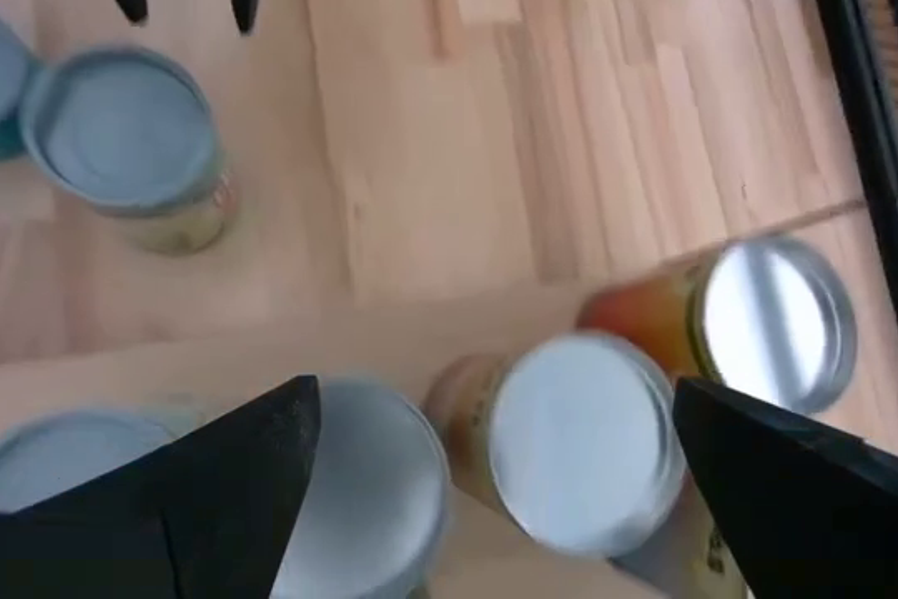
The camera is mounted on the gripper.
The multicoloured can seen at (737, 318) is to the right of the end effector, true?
Yes
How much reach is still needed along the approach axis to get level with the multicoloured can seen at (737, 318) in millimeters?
78
